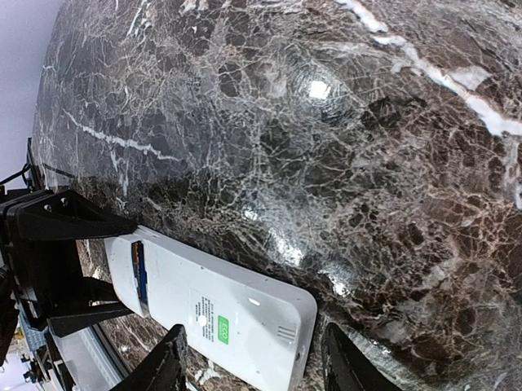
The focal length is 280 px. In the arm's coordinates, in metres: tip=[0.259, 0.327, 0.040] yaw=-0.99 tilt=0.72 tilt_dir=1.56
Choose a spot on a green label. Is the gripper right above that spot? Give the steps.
Green label: pixel (222, 321)
Spot straight below the gripper: (270, 326)
Offset right in the image ~ -0.026 m
Offset up in the image ~ -0.007 m
Image right, in the arm's axes = (cos(yaw), sin(yaw)) = (cos(-0.99), sin(-0.99)) = (0.549, -0.836)
Image up, in the arm's axes = (-sin(yaw), cos(yaw)) = (0.836, 0.549)
Move = offset right * image right + offset up * image up = -0.026 * (0.549, -0.836) + (-0.007) * (0.836, 0.549) = (-0.020, 0.018) m
Goal = tip + move = (0.259, 0.327) + (-0.020, 0.018) = (0.239, 0.345) m
Distance to move = sqrt((-0.020)**2 + 0.018**2) = 0.027 m
Lined up (within 0.02 m)? 0.027 >= 0.02, so no
